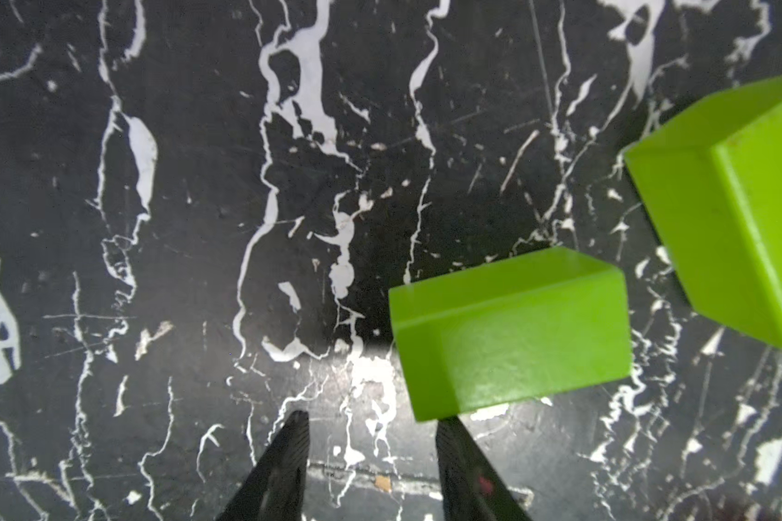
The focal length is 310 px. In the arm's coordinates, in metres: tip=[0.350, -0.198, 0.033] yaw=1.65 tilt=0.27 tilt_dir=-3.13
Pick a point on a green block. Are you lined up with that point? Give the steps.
Green block: at (515, 329)
Where the gripper would land: (375, 388)
Offset right in the image: about 0.035 m
Offset up in the image: about 0.035 m
Image right, in the arm's axes = (cos(yaw), sin(yaw)) = (cos(1.65), sin(1.65)) = (-0.079, 0.997)
Image up, in the arm's axes = (-sin(yaw), cos(yaw)) = (-0.997, -0.079)
Move = offset right * image right + offset up * image up = 0.035 * (-0.079, 0.997) + 0.035 * (-0.997, -0.079) = (-0.038, 0.032) m
Target = tip + move = (0.350, -0.198) + (-0.038, 0.032) = (0.312, -0.166) m
Length of the move = sqrt((-0.038)^2 + 0.032^2) = 0.050 m
Lined up (within 0.02 m)? 0.050 >= 0.02, so no
